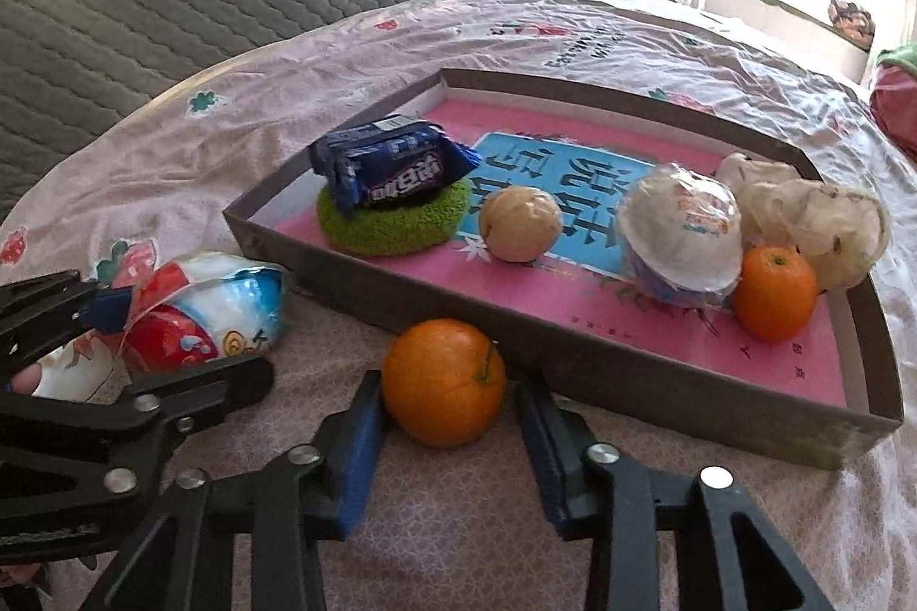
If the camera were pointing due south, would the white wrapped snack be east or west of the loose orange @ x=443, y=380?
west
If the photo were rotated 180 degrees, which side of the loose orange @ x=443, y=380 would the white wrapped snack be on, left or right?
left
